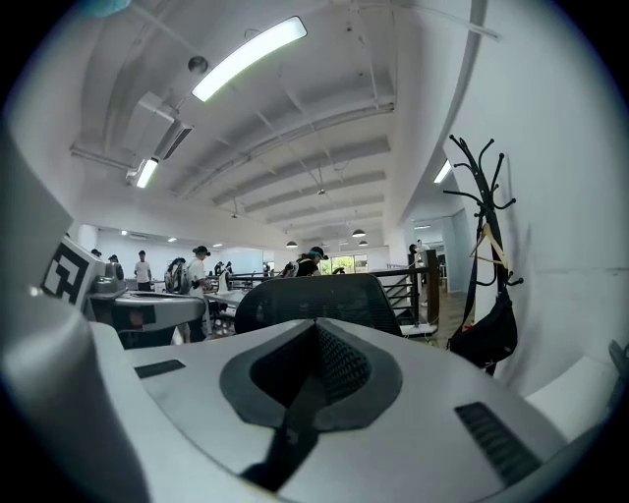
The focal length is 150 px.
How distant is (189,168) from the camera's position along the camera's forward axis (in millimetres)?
2628

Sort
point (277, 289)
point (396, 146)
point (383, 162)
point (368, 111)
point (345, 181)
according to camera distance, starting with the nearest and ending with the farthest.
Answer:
point (277, 289), point (368, 111), point (396, 146), point (383, 162), point (345, 181)

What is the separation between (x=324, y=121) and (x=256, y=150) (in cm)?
133.3

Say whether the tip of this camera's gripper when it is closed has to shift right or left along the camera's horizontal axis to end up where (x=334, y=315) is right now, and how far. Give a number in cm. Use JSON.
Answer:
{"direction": "right", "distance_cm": 4.3}

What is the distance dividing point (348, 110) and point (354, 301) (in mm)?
2538

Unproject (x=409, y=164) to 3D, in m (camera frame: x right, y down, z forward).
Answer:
(1.381, -1.200, 1.832)

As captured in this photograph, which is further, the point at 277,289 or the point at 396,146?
the point at 396,146

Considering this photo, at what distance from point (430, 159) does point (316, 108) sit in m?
1.68

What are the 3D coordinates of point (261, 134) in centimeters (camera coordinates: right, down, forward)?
(-93.0, -193.8, 215.1)

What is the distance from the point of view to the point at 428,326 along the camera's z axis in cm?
176.9

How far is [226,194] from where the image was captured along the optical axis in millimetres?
4252

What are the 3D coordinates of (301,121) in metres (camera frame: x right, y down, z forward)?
(-0.217, -1.881, 1.865)

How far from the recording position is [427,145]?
3.768 feet

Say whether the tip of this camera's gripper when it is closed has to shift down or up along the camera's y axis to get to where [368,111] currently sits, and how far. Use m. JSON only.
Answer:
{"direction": "up", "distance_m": 2.034}

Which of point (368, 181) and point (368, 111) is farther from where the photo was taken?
point (368, 181)

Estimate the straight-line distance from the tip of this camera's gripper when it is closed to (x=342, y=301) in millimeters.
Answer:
190

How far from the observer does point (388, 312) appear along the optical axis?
23.2cm

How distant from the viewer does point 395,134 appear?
6.776 feet

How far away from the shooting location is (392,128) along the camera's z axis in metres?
2.08

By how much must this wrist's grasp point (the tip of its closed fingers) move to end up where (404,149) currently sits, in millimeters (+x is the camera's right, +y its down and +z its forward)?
(1382, -1543, 1773)

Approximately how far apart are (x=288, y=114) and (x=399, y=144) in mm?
1866

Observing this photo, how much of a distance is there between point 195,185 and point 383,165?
16.150 ft

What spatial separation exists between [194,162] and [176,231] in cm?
231.3

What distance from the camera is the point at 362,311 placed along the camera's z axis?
0.25 meters

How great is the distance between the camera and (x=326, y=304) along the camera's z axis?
286 mm

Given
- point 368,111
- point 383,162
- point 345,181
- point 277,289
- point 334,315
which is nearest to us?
point 334,315

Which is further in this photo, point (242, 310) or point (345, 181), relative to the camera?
point (345, 181)
